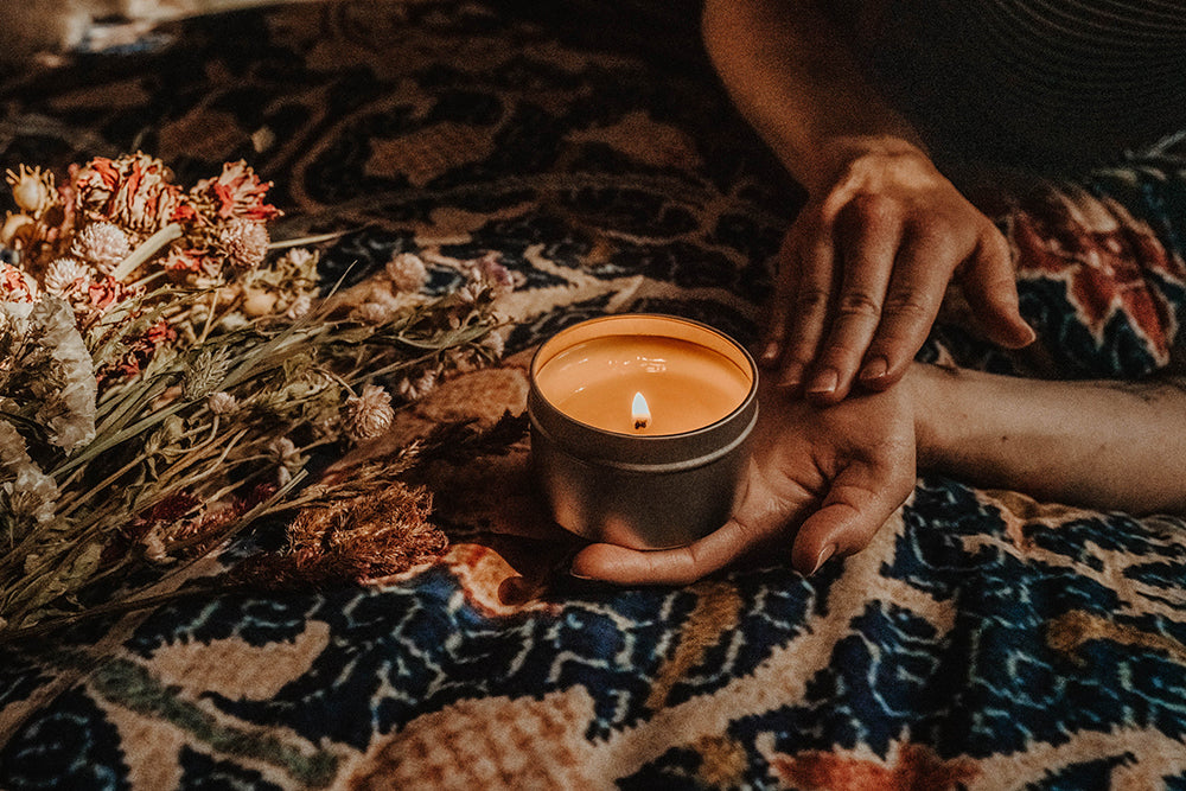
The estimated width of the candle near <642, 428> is 7.9 centimetres.
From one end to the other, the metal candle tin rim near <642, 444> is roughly 7.4 centimetres.
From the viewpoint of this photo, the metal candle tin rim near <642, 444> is 36.9 centimetres away.
